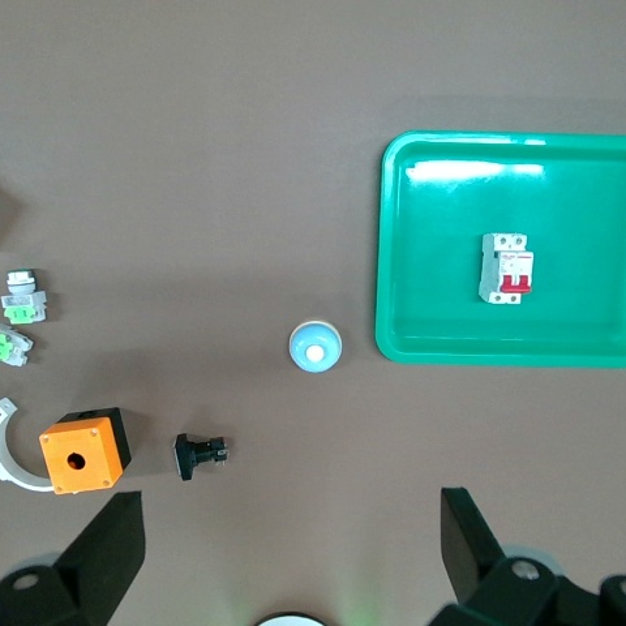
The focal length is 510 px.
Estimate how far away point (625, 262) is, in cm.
59.9
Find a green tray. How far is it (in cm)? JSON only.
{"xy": [592, 198], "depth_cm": 58.4}
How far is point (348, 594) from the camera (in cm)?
70.3
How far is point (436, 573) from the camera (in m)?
0.694
